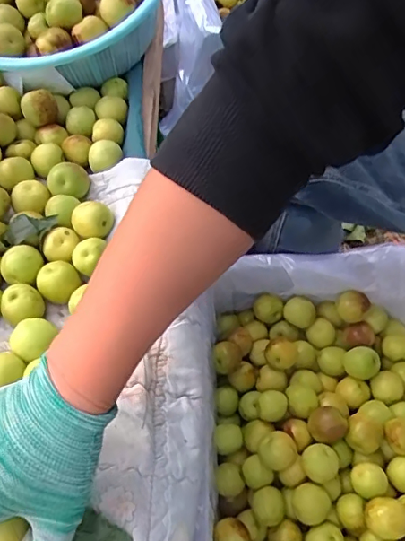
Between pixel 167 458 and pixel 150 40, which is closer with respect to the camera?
pixel 167 458

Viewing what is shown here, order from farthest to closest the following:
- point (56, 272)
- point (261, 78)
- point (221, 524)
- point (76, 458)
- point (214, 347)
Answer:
point (214, 347) > point (221, 524) > point (56, 272) > point (76, 458) > point (261, 78)

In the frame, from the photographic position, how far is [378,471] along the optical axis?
52.2 cm

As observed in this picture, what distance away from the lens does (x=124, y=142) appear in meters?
0.545

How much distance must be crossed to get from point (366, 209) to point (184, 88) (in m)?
0.506

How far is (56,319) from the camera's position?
1.453 ft

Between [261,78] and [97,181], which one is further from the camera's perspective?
[97,181]

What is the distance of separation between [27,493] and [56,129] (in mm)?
384

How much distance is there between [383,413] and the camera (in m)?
0.571

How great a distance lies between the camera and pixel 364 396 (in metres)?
0.589

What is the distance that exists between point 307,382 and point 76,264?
0.310 m

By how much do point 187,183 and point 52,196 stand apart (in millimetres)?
245

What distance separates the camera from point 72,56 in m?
0.517

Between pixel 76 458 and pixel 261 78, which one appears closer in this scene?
pixel 261 78

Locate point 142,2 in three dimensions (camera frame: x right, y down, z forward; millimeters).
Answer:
(-64, -285, 534)

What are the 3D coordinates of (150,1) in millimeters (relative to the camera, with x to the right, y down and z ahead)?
(-56, -288, 538)

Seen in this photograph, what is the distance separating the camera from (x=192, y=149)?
0.284 meters

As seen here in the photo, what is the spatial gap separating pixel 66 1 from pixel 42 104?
11.8cm

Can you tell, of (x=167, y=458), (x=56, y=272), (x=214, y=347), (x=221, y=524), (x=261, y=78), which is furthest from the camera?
(x=214, y=347)

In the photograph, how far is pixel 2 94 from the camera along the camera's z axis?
0.533 m

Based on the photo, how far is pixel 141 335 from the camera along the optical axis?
0.297 metres

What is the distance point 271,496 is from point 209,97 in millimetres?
417

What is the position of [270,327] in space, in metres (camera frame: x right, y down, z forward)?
(0.085, 0.071, 0.651)
